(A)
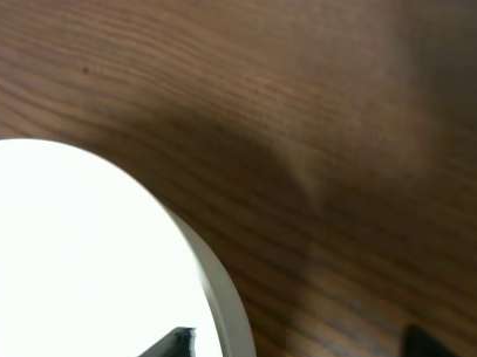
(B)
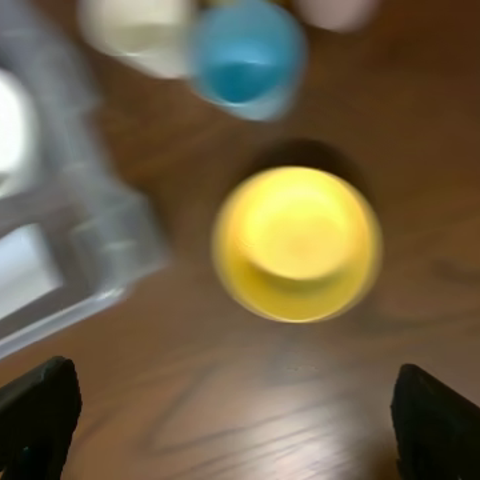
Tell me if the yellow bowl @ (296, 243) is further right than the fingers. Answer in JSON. {"answer": true}
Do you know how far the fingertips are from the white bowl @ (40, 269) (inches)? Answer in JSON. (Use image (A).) {"answer_in": 5.3}
